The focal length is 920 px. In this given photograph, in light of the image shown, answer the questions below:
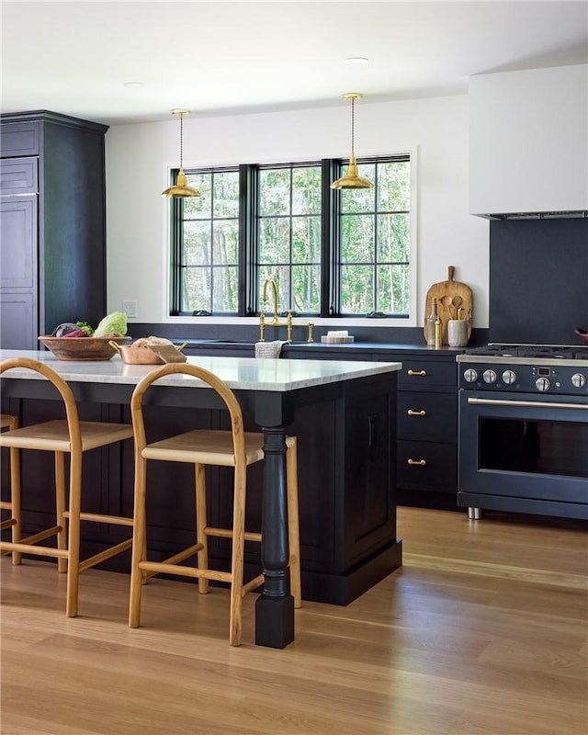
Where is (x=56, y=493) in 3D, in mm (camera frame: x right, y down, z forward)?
(-1007, 536, 3902)

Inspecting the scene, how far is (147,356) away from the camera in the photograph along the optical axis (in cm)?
381

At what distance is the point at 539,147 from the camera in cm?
498

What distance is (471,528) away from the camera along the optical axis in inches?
189

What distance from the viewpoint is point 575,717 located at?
2.54m

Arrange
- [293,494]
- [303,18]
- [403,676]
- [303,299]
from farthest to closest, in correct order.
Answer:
[303,299] → [303,18] → [293,494] → [403,676]

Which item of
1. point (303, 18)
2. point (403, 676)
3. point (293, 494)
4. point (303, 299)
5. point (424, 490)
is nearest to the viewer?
point (403, 676)

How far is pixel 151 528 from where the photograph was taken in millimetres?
3867

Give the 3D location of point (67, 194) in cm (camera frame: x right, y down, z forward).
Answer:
(-159, -121, 645)

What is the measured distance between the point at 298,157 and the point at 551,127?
1.84 meters

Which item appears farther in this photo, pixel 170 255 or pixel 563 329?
pixel 170 255

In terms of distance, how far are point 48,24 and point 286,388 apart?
2.37 meters

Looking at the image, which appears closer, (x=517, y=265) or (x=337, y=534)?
(x=337, y=534)

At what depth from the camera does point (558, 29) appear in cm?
429

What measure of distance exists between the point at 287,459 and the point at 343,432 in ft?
0.81

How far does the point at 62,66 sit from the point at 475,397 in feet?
9.40

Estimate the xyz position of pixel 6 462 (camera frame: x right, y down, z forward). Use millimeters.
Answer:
(-1302, 431, 4172)

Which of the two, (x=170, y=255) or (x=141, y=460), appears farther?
(x=170, y=255)

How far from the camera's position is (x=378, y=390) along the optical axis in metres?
3.82

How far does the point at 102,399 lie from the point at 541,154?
286 centimetres

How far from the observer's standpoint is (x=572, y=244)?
17.7ft

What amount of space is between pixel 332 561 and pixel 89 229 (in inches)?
156

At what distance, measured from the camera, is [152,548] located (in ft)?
12.7
